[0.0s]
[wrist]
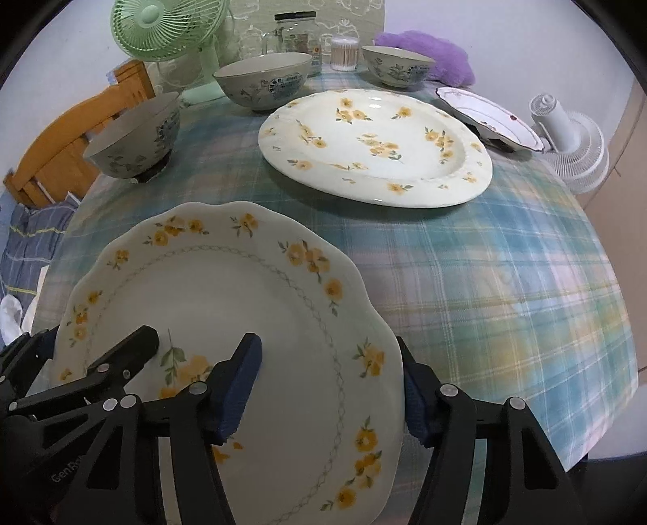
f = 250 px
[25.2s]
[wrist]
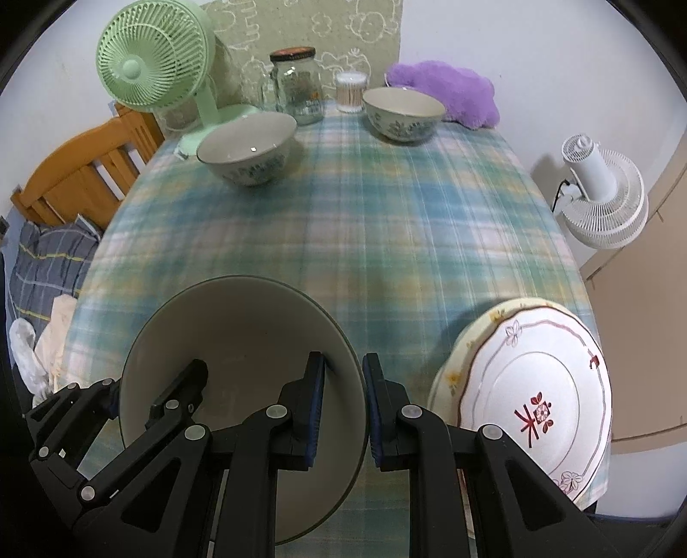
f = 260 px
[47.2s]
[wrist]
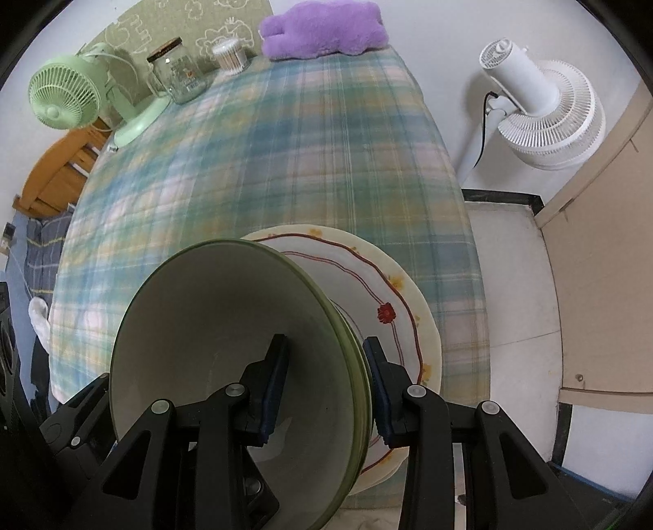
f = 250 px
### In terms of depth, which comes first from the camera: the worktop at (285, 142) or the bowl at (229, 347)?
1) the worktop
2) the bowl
2)

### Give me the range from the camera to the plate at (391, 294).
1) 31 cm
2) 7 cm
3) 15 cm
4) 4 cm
3)

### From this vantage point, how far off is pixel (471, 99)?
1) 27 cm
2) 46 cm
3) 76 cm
2)

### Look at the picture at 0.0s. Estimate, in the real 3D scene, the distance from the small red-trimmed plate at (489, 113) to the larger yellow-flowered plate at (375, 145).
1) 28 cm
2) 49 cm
1)

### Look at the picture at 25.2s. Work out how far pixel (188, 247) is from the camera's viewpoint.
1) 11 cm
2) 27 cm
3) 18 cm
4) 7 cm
2)

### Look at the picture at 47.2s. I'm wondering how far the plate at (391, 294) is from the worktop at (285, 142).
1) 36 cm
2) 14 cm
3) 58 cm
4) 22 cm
4)

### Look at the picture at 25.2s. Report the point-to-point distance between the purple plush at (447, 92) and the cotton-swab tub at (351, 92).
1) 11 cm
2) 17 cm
2)

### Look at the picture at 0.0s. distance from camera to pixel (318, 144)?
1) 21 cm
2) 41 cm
1)

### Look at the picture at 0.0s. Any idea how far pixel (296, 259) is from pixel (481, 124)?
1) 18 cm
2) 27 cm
2)

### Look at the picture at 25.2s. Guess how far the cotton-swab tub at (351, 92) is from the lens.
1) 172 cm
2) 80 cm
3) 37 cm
3)

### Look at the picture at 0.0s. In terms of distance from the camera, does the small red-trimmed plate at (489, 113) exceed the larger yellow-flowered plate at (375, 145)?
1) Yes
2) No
1)

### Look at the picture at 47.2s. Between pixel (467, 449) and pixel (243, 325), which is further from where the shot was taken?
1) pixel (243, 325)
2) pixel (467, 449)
1)

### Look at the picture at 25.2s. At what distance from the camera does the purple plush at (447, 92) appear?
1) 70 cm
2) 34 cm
2)

